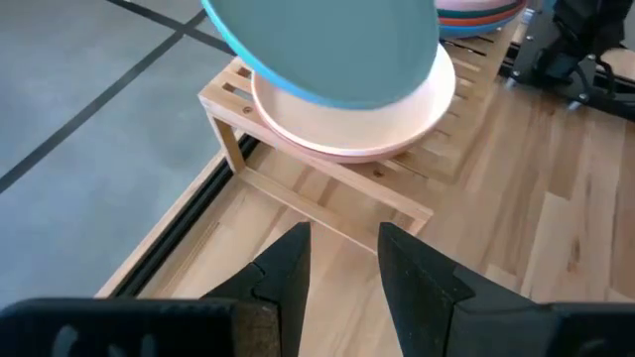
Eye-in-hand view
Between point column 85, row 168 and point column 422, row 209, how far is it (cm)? 163.9 centimetres.
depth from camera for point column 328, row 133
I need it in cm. 27.5 centimetres.
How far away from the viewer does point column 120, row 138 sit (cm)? 152.0 centimetres.
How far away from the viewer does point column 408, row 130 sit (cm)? 27.6 centimetres.
